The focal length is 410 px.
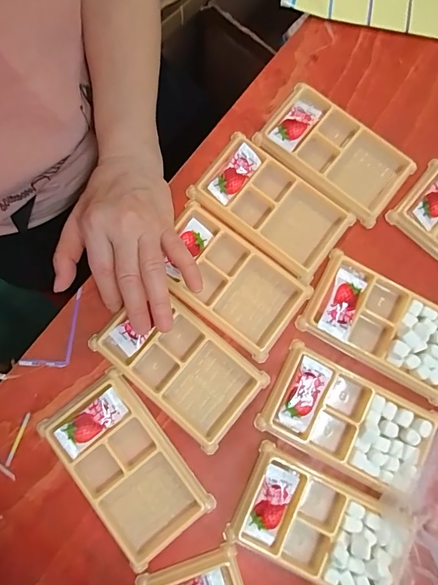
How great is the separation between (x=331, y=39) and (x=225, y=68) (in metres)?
0.440

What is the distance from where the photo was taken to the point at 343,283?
0.367 meters

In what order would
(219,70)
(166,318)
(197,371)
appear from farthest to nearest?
1. (219,70)
2. (197,371)
3. (166,318)

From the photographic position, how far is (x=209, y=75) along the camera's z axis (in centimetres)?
80.6

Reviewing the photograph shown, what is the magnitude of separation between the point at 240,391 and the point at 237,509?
0.091m

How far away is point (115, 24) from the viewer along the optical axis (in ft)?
1.054

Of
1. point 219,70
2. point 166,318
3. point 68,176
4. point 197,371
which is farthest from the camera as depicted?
point 219,70

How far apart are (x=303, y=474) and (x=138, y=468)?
0.437ft

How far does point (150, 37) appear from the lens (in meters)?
0.344

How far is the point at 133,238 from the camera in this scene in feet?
1.018

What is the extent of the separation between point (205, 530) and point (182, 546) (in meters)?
0.021

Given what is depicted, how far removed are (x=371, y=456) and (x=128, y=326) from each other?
0.226 m

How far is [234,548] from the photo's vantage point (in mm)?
343

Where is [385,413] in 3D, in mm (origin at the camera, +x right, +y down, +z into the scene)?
(137, 99, 359)

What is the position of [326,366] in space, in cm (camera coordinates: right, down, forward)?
(9.0, 6.1, 36.2)

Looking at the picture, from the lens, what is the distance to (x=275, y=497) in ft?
1.116

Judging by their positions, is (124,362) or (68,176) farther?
(68,176)

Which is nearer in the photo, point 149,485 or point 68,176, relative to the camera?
point 149,485

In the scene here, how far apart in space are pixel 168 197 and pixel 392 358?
0.781 feet

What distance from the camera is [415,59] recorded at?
0.409 m

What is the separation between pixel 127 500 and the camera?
336 millimetres

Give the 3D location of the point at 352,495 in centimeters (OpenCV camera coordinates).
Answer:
(10.5, 16.0, 34.8)

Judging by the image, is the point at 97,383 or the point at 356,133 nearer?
the point at 97,383
